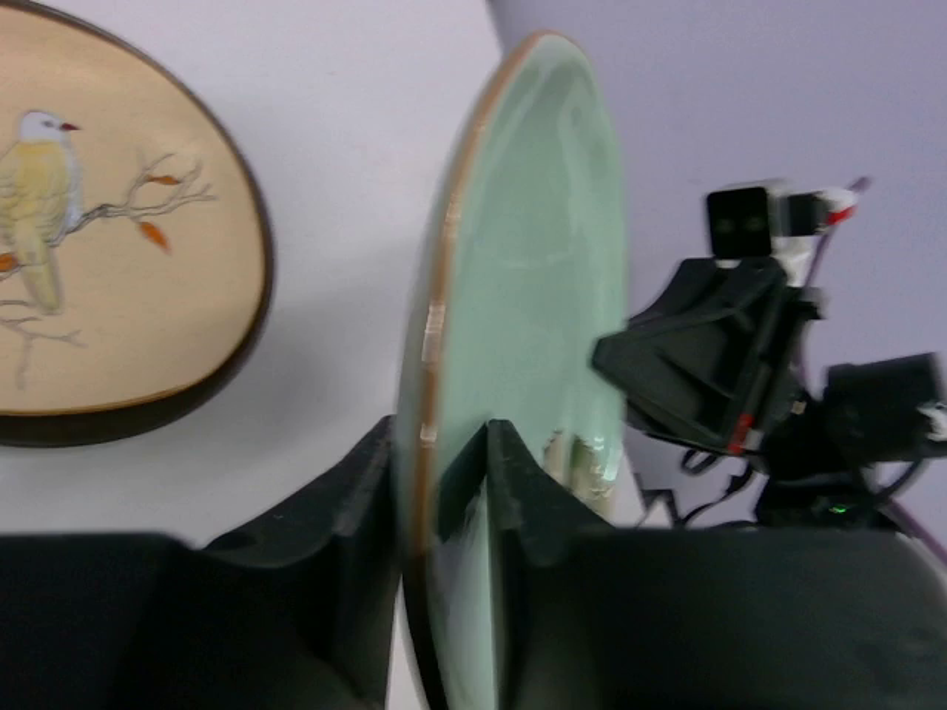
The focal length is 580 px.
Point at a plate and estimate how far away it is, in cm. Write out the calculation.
Pixel: (136, 250)
Edges: (136, 52), (136, 432)
Apparent span = 432 - 52 = 380 px
Actual span ≈ 20.4 cm
Distance = focal length · actual span / apparent span = 580 · 20.4 / 380 = 31.1 cm
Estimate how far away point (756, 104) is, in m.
0.573
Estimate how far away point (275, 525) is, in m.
0.079
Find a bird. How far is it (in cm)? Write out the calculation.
Pixel: (40, 173)
Edges: (41, 111), (41, 311)
Apparent span = 311 - 111 = 200 px
Actual span ≈ 10.2 cm
Distance = focal length · actual span / apparent span = 580 · 10.2 / 200 = 29.6 cm
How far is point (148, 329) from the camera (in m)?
0.305
